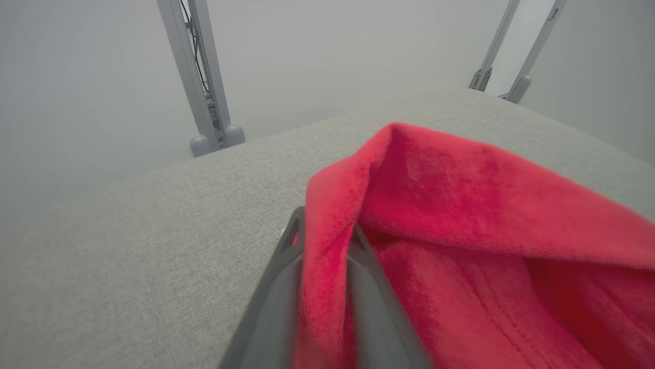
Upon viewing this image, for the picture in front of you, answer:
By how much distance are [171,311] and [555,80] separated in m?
1.12

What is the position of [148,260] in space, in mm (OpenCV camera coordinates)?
(-119, 54, 166)

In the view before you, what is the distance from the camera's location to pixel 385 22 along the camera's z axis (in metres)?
0.61

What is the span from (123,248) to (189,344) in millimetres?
91

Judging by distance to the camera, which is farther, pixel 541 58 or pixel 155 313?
pixel 541 58

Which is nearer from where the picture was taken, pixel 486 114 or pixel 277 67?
pixel 486 114

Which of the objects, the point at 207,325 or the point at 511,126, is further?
the point at 511,126

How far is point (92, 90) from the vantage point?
37.0 centimetres

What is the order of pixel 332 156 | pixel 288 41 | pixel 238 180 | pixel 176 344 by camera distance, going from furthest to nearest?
pixel 288 41, pixel 332 156, pixel 238 180, pixel 176 344

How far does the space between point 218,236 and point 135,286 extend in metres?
0.06

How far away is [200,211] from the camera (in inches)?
7.97

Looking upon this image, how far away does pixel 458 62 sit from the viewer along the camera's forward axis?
0.85 m

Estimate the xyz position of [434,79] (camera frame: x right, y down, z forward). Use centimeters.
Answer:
(35.4, -33.1, 83.4)

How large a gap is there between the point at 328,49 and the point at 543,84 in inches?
30.23

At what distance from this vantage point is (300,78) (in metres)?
0.58

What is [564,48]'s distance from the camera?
73.0 cm

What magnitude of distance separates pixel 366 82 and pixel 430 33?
0.778ft

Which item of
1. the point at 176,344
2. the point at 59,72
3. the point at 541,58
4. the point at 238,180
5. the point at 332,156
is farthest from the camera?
the point at 541,58

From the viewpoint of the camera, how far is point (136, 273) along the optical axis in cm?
15.7

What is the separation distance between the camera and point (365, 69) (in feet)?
2.18

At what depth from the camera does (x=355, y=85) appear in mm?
678

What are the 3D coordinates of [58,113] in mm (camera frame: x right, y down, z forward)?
(-403, -100, 358)

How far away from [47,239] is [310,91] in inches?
20.91
